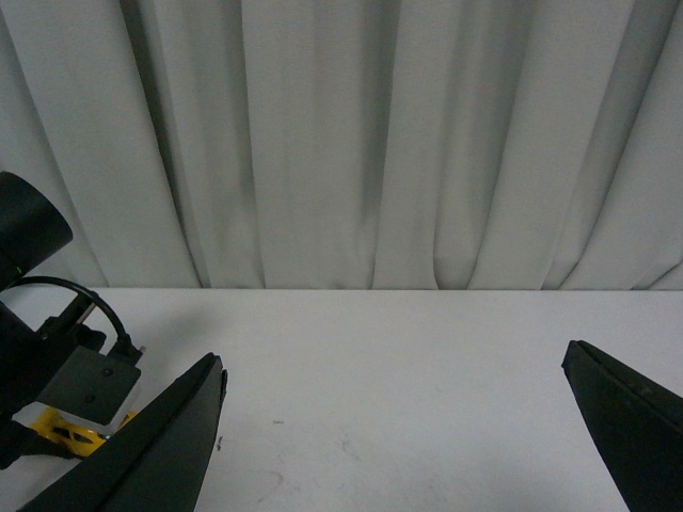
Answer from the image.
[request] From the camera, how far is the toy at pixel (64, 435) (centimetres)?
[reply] 35.8 centimetres
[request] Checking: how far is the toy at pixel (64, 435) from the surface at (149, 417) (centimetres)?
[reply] 36.6 centimetres
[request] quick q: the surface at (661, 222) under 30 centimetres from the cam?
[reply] no
